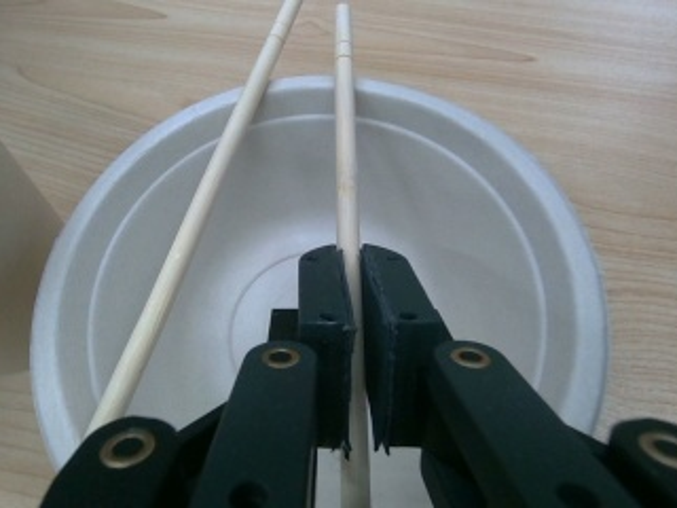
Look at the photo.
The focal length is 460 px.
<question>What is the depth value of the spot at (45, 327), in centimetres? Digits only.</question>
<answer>10.4</answer>
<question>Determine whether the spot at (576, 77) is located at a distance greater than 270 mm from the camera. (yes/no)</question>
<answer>No</answer>
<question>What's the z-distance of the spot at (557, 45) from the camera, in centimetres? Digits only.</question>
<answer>21.2</answer>
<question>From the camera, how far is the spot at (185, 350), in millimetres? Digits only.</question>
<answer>142</answer>
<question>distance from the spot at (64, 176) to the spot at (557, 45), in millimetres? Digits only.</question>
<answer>225</answer>
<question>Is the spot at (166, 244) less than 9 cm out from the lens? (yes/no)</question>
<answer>No</answer>
